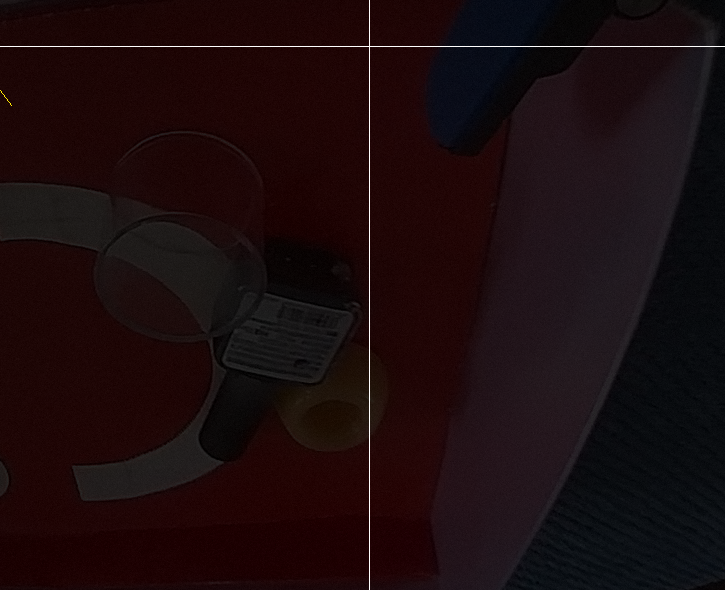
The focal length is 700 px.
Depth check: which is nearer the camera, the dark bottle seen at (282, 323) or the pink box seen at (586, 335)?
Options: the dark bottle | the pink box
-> the pink box
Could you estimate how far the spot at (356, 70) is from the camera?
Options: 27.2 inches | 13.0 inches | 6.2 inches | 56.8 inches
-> 6.2 inches
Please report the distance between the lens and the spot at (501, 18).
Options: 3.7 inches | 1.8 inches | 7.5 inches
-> 3.7 inches
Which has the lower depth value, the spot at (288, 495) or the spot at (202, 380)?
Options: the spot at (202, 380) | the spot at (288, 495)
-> the spot at (202, 380)
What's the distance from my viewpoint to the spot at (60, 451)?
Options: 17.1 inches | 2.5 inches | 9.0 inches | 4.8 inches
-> 9.0 inches
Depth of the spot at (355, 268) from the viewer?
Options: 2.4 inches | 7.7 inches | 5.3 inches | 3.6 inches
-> 7.7 inches
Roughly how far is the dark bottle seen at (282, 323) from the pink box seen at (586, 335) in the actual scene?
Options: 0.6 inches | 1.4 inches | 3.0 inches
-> 3.0 inches
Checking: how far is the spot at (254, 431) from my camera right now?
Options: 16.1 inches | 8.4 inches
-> 8.4 inches
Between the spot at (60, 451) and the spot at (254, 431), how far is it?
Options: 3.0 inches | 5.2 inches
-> 3.0 inches
